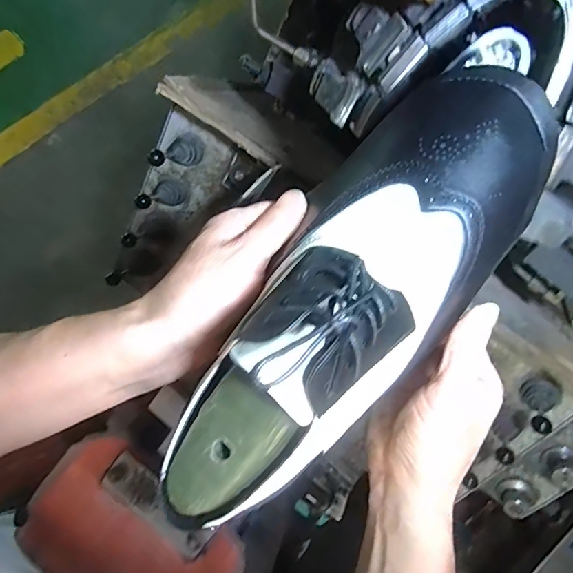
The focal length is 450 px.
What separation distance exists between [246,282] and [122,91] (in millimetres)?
1751

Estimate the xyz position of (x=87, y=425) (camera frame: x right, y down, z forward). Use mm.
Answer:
(-145, 102, 330)

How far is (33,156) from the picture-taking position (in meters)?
1.707

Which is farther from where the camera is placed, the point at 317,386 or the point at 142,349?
the point at 142,349

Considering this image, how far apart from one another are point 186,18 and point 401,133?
1.866 m

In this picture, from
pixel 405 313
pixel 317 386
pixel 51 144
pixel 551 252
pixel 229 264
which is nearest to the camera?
pixel 317 386

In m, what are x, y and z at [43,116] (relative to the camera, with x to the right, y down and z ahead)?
(-0.884, -0.621, 1.654)

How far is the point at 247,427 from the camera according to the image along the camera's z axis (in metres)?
0.215

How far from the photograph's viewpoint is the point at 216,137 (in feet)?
2.033

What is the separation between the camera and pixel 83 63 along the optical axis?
1906 millimetres

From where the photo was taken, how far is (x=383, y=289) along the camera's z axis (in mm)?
210

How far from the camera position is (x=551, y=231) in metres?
0.343

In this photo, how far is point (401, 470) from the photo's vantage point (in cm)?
26.3

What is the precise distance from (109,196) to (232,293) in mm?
1766

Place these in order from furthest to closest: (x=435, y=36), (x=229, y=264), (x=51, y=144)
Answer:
(x=51, y=144)
(x=435, y=36)
(x=229, y=264)

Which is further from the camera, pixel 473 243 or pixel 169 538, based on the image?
pixel 169 538

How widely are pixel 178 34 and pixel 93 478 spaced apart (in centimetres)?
189.8

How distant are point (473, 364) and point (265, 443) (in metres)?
0.128

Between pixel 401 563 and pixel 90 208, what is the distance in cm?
184.7

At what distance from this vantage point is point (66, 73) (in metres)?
1.879

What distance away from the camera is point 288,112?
53.3cm

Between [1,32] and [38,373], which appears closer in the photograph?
[38,373]

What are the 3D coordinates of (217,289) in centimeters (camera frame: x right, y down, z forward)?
(-3.8, 0.2, 24.8)
